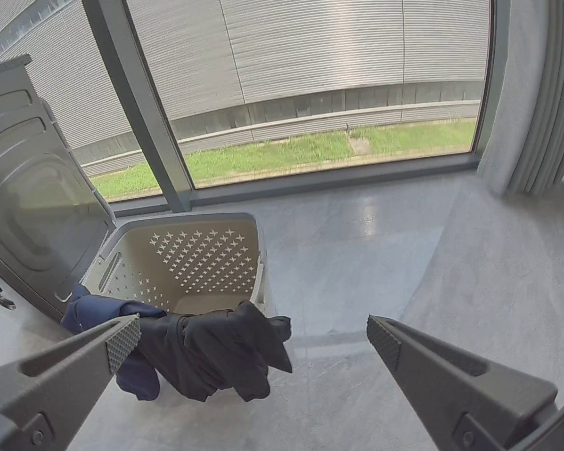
the surface at 64,28 depth estimate: 50.8cm
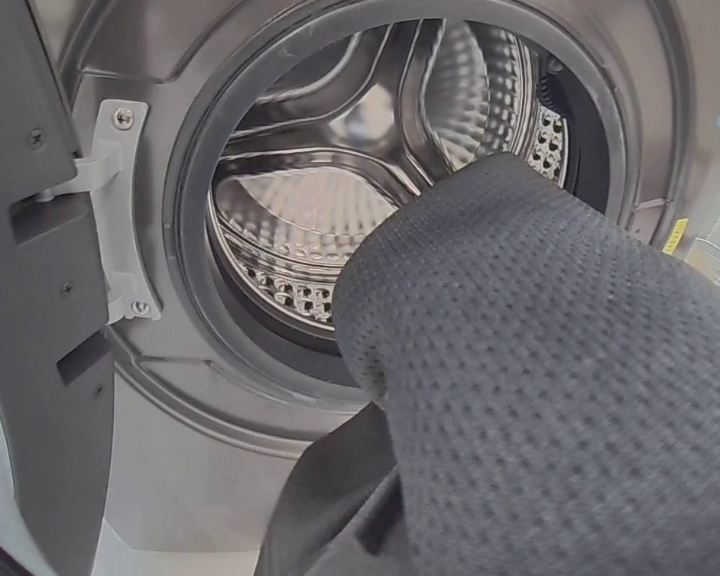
the surface at 331,166 depth estimate: 50.7cm
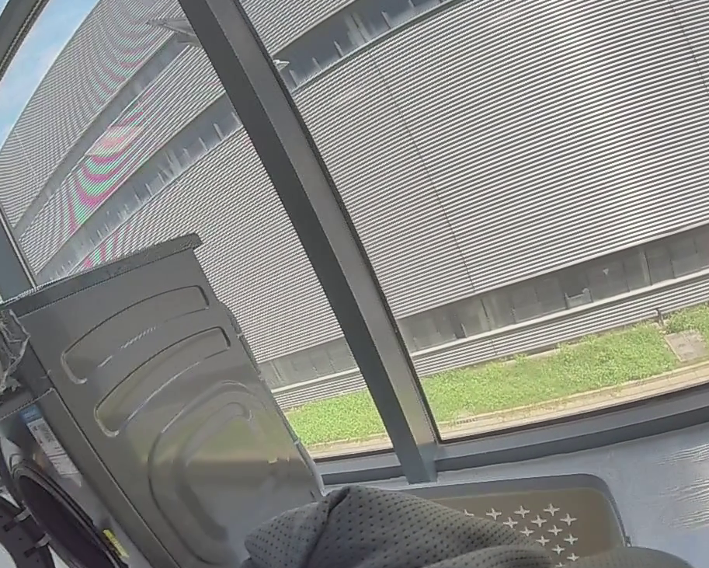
the surface at 362,394 depth estimate: 114.6cm
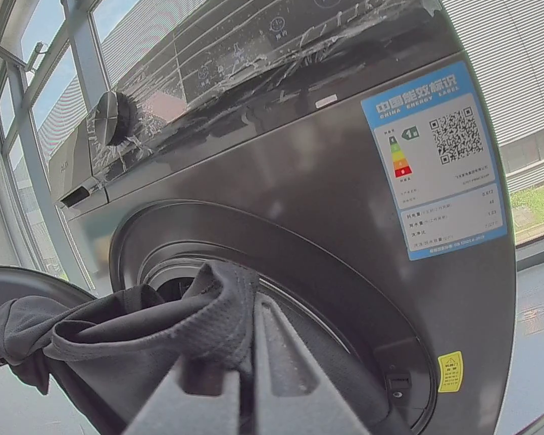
the surface at 76,199 depth estimate: 34.2cm
